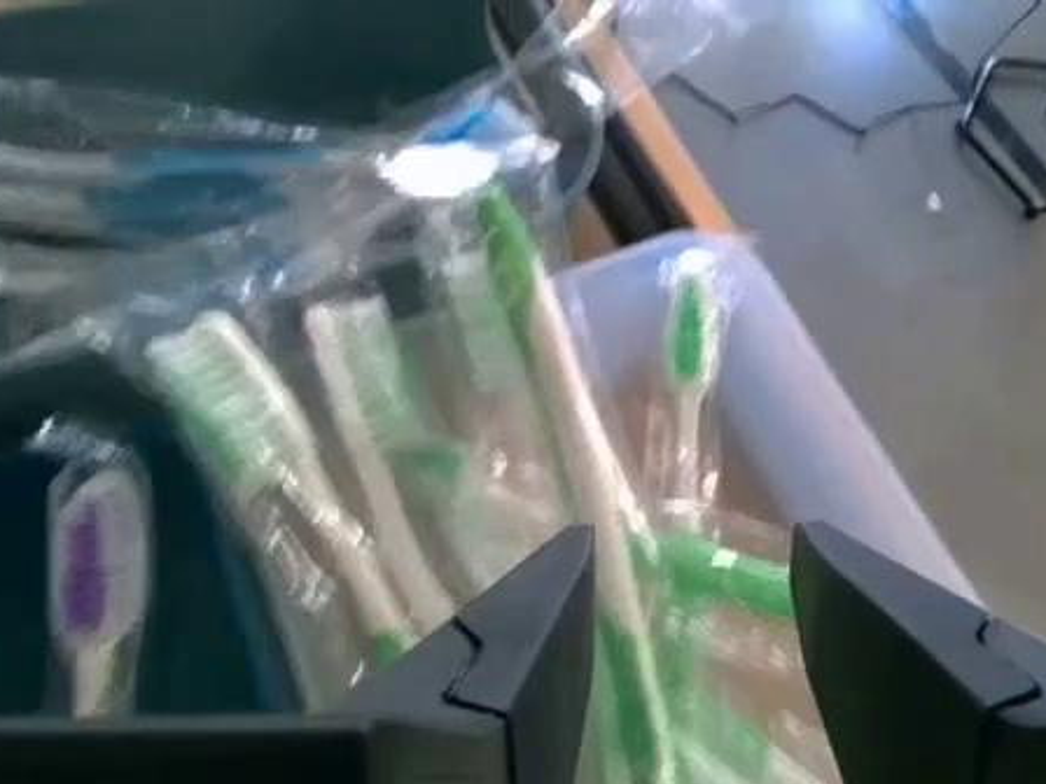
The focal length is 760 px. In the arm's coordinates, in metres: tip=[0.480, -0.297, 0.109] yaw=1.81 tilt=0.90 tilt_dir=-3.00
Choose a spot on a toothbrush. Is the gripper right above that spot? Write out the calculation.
Toothbrush: pixel (101, 528)
Spot straight below the gripper: (656, 639)
Error right in the picture: about -0.099 m
Error up in the picture: about 0.010 m
Picture right, in the arm's axes = (cos(yaw), sin(yaw)) = (cos(1.81), sin(1.81)) = (-0.237, 0.972)
Picture up, in the arm's axes = (-sin(yaw), cos(yaw)) = (-0.972, -0.237)
Move = error right * picture right + error up * picture up = -0.099 * (-0.237, 0.972) + 0.010 * (-0.972, -0.237) = (0.014, -0.099) m
Target = tip + move = (0.480, -0.297) + (0.014, -0.099) = (0.494, -0.396) m
Distance to move = sqrt(0.014^2 + (-0.099)^2) = 0.100 m
Lined up (within 0.02 m)? 0.100 >= 0.02, so no
